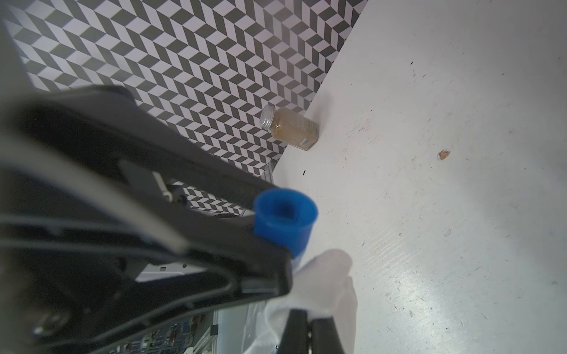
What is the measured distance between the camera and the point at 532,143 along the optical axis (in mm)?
157

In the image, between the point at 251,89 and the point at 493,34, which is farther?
the point at 251,89

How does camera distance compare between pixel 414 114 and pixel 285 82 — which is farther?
pixel 285 82

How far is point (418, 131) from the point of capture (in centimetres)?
23.8

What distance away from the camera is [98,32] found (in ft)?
1.186

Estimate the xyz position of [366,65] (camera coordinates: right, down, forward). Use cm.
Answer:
(11.9, -19.7, 34.6)

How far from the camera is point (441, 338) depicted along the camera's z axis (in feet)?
0.574

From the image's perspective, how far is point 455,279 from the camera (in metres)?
0.177

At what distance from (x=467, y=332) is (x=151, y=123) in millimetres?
251

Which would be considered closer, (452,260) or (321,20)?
(452,260)

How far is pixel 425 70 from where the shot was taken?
0.250 metres

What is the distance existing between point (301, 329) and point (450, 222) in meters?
0.191

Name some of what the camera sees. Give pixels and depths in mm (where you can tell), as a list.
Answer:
- crumpled white tissue (324,275)
- cap (283,217)
- spice jar (290,129): 387 mm

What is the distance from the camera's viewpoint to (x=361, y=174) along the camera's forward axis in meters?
0.295

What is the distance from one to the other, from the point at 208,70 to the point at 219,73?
2.1 centimetres

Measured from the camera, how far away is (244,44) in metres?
0.421

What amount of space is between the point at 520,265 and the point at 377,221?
0.414ft

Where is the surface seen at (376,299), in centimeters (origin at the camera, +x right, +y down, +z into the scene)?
(9.1, 12.5, 23.3)
